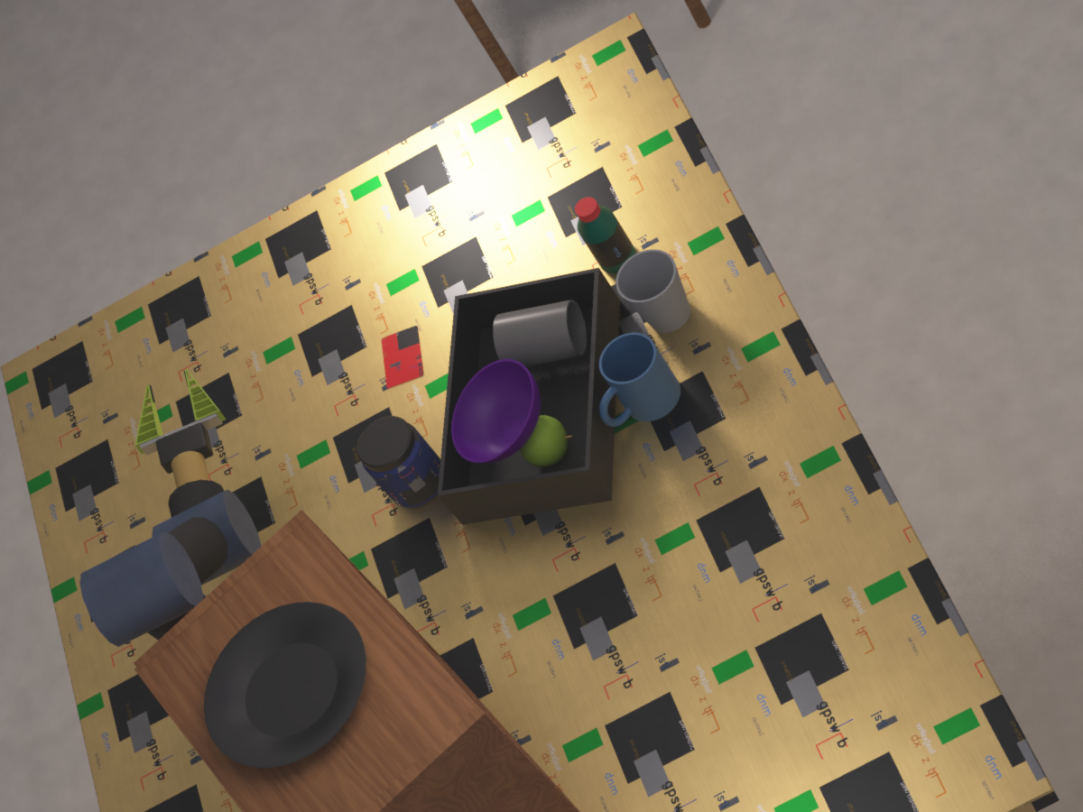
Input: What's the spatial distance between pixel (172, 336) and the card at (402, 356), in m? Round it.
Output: The distance is about 0.4 m.
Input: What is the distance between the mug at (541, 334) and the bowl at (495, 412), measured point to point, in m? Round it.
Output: roughly 0.1 m
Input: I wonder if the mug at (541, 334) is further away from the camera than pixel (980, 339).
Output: no
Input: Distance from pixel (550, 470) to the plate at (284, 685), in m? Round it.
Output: The distance is about 0.6 m.
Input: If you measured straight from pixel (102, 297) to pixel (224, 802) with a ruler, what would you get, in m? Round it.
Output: Just about 2.1 m.
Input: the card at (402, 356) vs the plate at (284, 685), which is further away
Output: My answer is the card.
